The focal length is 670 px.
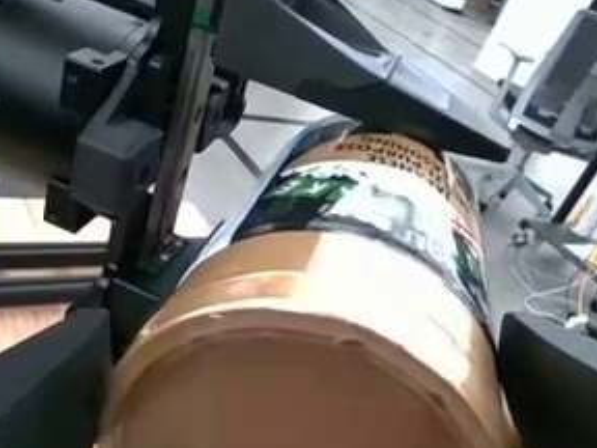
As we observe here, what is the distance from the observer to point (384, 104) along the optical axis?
159 millimetres

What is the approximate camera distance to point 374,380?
84mm

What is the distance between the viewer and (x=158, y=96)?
174 millimetres

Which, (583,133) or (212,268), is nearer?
(212,268)

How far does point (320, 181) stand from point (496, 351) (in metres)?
0.043

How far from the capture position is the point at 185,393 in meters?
0.089

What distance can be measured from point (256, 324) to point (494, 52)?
542.7 cm

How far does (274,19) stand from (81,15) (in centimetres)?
6.3

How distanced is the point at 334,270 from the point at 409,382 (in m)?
0.019

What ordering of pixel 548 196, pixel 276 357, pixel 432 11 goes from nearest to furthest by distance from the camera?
pixel 276 357 → pixel 548 196 → pixel 432 11

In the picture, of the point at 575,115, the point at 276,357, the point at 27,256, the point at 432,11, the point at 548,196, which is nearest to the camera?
the point at 276,357

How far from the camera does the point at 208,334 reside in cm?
8.6

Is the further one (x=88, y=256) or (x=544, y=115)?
(x=544, y=115)

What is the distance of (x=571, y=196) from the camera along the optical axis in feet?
12.697

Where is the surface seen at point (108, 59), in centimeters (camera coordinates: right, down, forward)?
(-4.9, -4.3, 17.0)

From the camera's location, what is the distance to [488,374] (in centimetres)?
9.5

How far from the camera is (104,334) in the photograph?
0.100 meters

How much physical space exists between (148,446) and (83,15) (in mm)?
131

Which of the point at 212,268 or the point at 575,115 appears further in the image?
the point at 575,115

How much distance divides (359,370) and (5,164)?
0.457 ft

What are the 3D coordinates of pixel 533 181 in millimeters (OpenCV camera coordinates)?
(1497, -273, 4440)

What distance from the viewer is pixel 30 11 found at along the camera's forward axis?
178mm

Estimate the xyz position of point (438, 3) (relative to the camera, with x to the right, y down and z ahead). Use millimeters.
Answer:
(1138, -1817, 5627)
